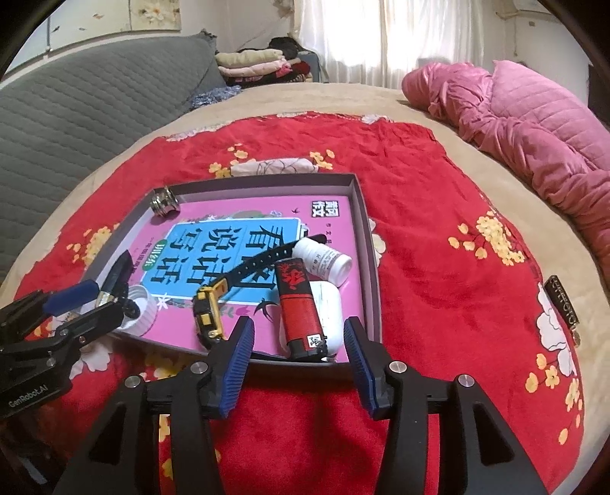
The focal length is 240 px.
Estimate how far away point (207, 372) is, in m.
0.071
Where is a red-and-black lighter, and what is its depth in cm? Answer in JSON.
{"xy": [305, 341], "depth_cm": 13.0}
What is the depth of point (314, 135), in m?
0.446
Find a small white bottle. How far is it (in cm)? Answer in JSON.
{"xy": [325, 262], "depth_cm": 18.1}
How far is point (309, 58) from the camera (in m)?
1.743
